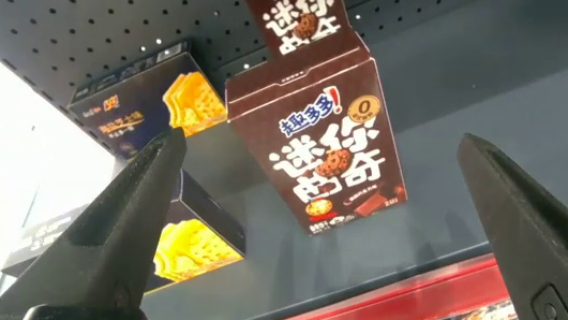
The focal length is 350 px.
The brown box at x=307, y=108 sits 0.205m from the camera.
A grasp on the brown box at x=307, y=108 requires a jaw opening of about 0.086m.
